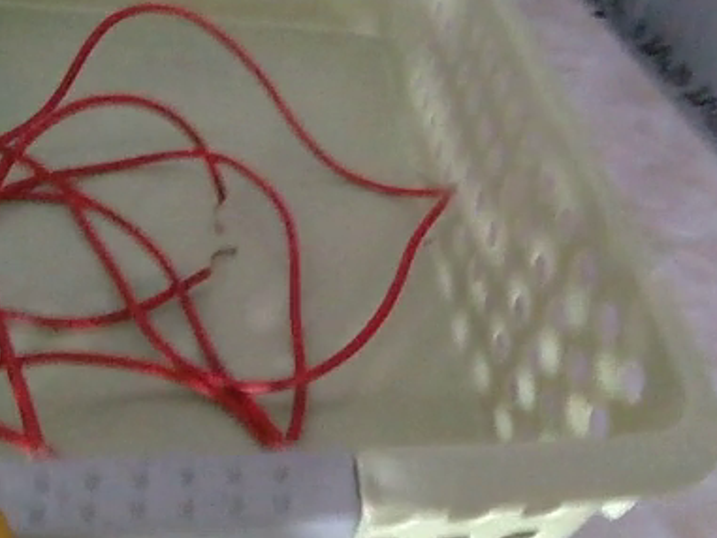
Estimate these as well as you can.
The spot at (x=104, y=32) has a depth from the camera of 31 centimetres.
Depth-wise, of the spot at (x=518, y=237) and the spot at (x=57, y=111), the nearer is the spot at (x=518, y=237).
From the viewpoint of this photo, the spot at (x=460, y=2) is 24 centimetres away.
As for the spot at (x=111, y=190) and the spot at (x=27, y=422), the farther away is the spot at (x=111, y=190).
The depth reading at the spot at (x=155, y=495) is 11 centimetres.
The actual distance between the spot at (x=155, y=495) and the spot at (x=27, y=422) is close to 9 centimetres.
